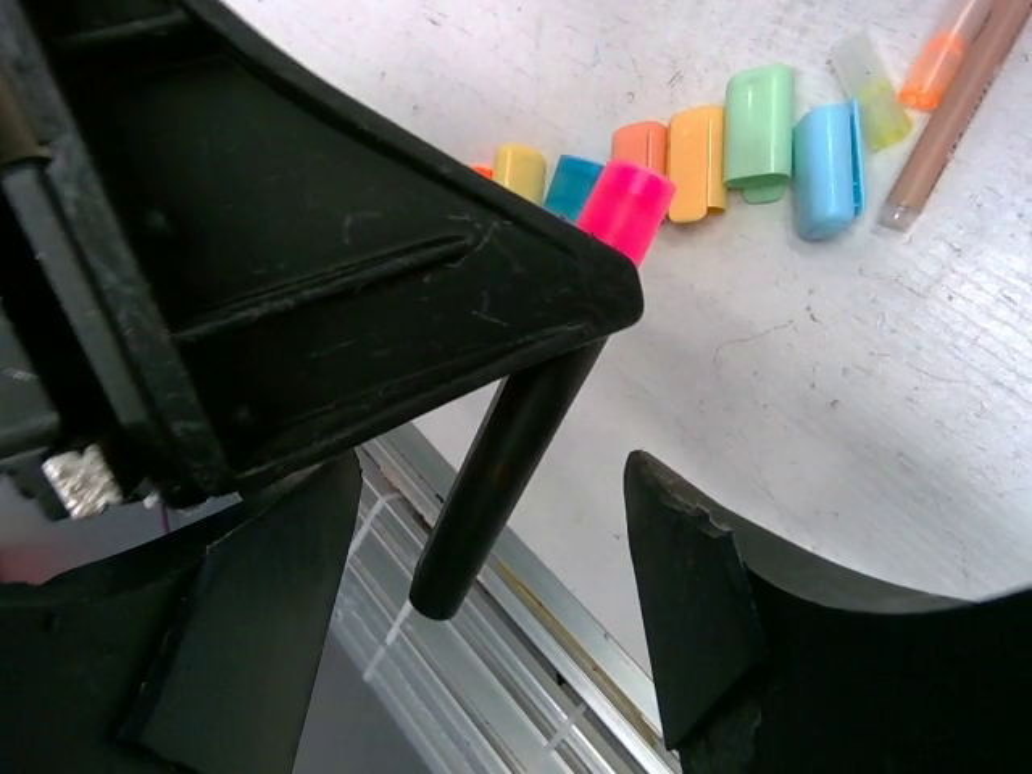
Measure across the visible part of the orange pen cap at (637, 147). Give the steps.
Real size: about 2.2 cm
Endpoints: (611, 147), (666, 147)
Size in pixels = 666 - 611 = 55 px
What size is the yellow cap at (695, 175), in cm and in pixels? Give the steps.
Real size: about 4.2 cm
Endpoints: (693, 109), (697, 220)
Size in pixels = sqrt((697 - 693)^2 + (220 - 109)^2) = 111 px
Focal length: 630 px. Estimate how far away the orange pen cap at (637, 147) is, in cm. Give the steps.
Depth = focal length * real size / size in pixels = 630 * 2.2 / 55 = 25.2 cm
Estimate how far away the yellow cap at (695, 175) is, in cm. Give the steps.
Depth = focal length * real size / size in pixels = 630 * 4.2 / 111 = 23.8 cm
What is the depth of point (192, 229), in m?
0.091
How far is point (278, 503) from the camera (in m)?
0.107
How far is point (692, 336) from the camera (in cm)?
25.4
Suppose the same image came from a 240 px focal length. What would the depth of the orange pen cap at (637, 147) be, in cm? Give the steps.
Depth = focal length * real size / size in pixels = 240 * 2.2 / 55 = 9.6 cm
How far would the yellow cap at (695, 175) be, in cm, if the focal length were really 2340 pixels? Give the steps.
Depth = focal length * real size / size in pixels = 2340 * 4.2 / 111 = 88.5 cm
